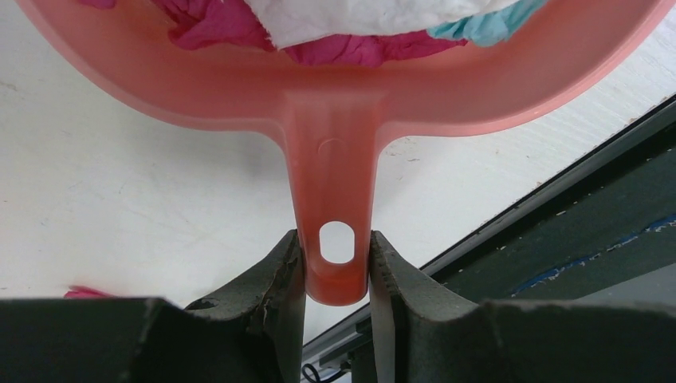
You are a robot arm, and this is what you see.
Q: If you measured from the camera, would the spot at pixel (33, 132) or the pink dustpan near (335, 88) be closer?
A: the pink dustpan near (335, 88)
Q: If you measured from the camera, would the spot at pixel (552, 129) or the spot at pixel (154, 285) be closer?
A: the spot at pixel (552, 129)
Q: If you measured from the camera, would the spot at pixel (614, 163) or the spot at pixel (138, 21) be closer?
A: the spot at pixel (138, 21)
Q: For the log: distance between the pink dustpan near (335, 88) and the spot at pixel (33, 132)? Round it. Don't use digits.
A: five inches
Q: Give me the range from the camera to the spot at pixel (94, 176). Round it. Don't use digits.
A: six inches
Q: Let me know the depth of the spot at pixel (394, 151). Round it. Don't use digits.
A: six inches
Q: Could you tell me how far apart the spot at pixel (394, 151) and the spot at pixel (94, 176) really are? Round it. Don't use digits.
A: six inches
